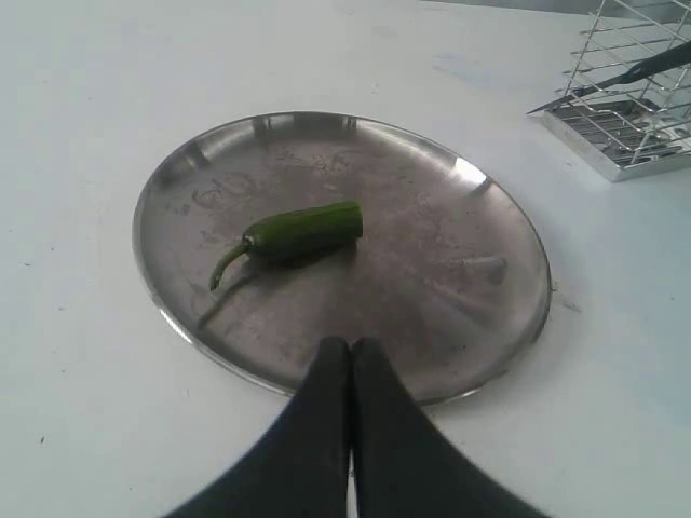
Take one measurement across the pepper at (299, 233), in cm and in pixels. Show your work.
Actual span ≈ 9.0 cm
Opposite edges: (222, 259), (362, 213)
Apparent span = √((362 - 222)² + (259 - 213)²) = 147 px
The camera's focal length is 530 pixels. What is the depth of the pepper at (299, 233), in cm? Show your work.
Distance from the camera = focal length × actual span / apparent span = 530 × 9.0 / 147 = 32.4 cm
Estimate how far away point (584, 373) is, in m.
0.300
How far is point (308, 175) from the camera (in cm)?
38.6
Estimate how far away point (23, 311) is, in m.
0.261
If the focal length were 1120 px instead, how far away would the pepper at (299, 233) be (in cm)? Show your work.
Distance from the camera = focal length × actual span / apparent span = 1120 × 9.0 / 147 = 68.6 cm
